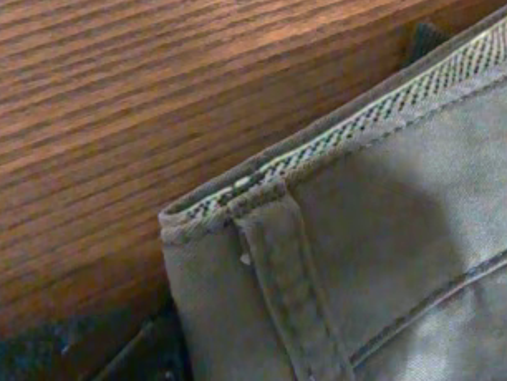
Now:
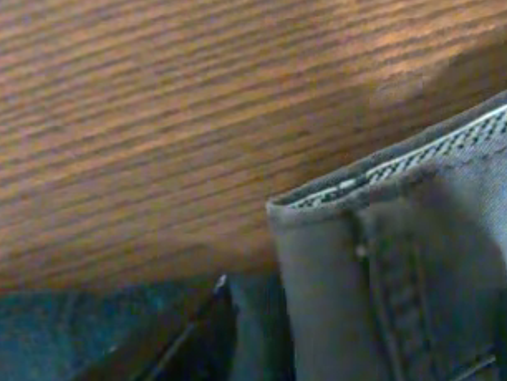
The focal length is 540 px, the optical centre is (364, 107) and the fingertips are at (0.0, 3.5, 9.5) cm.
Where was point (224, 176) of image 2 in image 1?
[113, 187]
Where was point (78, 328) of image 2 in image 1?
out of view
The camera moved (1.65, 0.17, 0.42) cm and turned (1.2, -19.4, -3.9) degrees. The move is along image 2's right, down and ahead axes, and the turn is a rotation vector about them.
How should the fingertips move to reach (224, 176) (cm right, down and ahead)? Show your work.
Same point in image 1: (113, 187)
Lens distortion: small
With the camera's turn undone = (113, 187) rotated by (-1.2, 19.4, 3.9) degrees = (307, 181)
Shift in x = 307 − 224 = 83 px
Pixels from centre = 307 − 364 = -57 px
Depth = (focal length × move right − pixels from centre × move ahead) / shift = (540 × 1.65 − (-57) × 0.42) / 83 = (891 − (-23.94)) / 83 = 914.94 / 83 = 11.0 cm
Right of the camera = (x − centre x) × depth / focal length = (224 − 364) × 11.0 / 540 = -2.9 cm
Down from the camera = (y − centre y) × depth / focal length = (176 − 107) × 11.0 / 540 = 1.4 cm
From the fingertips = (right, down, depth) − fingertips = (-2.9, 1.4, 11.0) − (0.0, 3.5, 9.5) = (-2.9, -2.1, 1.5) cm
Between the fingers? no
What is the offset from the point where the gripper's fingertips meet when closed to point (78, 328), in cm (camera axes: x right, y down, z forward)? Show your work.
Same point in image 1: out of view, so can't triangulate
Depth by eye ≈ 9.9 cm
Right of the camera = (x − centre x) × depth / focal length = (78 − 364) × 9.9 / 540 = -5.2 cm
Down from the camera = (y − centre y) × depth / focal length = (328 − 107) × 9.9 / 540 = 4.1 cm
From the fingertips = (right, down, depth) − fingertips = (-5.2, 4.1, 9.9) − (0.0, 3.5, 9.5) = (-5.2, 0.6, 0.4) cm
Between the fingers? no
